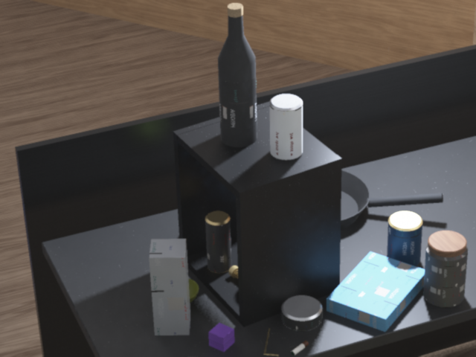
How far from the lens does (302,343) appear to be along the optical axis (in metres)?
2.823

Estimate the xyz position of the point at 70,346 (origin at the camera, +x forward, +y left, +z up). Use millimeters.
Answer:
(3477, 420, -422)

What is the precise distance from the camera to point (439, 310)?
114.99 inches

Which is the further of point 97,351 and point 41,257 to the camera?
point 41,257

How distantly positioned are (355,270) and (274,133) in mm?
399

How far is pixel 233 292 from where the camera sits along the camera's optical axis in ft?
9.720

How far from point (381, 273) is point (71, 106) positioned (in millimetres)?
2517

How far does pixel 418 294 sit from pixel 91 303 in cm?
69.8

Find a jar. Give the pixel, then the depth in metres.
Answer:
(445, 268), 2.866 metres

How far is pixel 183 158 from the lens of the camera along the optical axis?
294.2 cm

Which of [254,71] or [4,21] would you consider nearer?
[254,71]

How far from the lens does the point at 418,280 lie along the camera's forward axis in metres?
2.954

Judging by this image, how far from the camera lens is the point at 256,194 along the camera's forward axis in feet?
8.972

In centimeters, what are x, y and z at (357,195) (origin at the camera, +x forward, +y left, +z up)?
(327.0, -28.1, -4.1)

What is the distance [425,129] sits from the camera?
3570 millimetres

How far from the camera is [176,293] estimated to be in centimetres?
281.4

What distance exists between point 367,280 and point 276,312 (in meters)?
0.208

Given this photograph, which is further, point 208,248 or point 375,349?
point 375,349
